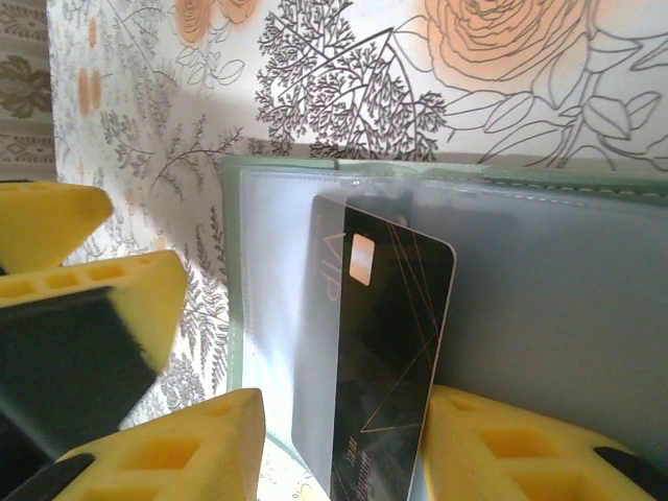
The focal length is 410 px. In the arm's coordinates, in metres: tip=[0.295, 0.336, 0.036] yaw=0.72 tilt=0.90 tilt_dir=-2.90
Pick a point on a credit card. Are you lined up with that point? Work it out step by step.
Credit card: pixel (391, 344)
Going straight down, the gripper lands at: (371, 393)
Error right in the picture: about 0.008 m
Error up in the picture: about 0.015 m
Picture right, in the arm's axes = (cos(yaw), sin(yaw)) = (cos(0.72), sin(0.72)) = (0.752, 0.659)
Picture up, in the arm's axes = (-sin(yaw), cos(yaw)) = (-0.659, 0.752)
Move = error right * picture right + error up * picture up = 0.008 * (0.752, 0.659) + 0.015 * (-0.659, 0.752) = (-0.004, 0.017) m
Goal = tip + move = (0.295, 0.336) + (-0.004, 0.017) = (0.291, 0.353) m
Distance to move = sqrt((-0.004)^2 + 0.017^2) = 0.017 m
Lined up (within 0.02 m)? 0.017 < 0.02, so yes
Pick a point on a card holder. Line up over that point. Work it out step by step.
Card holder: pixel (564, 292)
Going straight down, the gripper lands at: (371, 393)
Error right in the picture: about 0.040 m
Error up in the picture: about 0.029 m
Picture right, in the arm's axes = (cos(yaw), sin(yaw)) = (cos(0.72), sin(0.72)) = (0.752, 0.659)
Picture up, in the arm's axes = (-sin(yaw), cos(yaw)) = (-0.659, 0.752)
Move = error right * picture right + error up * picture up = 0.040 * (0.752, 0.659) + 0.029 * (-0.659, 0.752) = (0.011, 0.048) m
Goal = tip + move = (0.295, 0.336) + (0.011, 0.048) = (0.306, 0.384) m
Distance to move = sqrt(0.011^2 + 0.048^2) = 0.049 m
Lined up before moving (within 0.02 m)? 0.049 >= 0.02, so no
